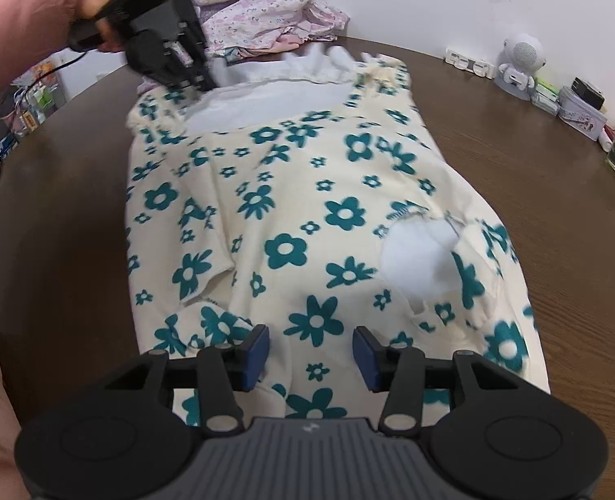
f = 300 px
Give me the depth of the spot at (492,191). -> ~27.2 cm
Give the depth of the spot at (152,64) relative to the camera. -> ~19.3 cm
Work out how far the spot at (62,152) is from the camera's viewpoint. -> ~33.7 cm
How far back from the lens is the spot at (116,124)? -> ~36.1 cm
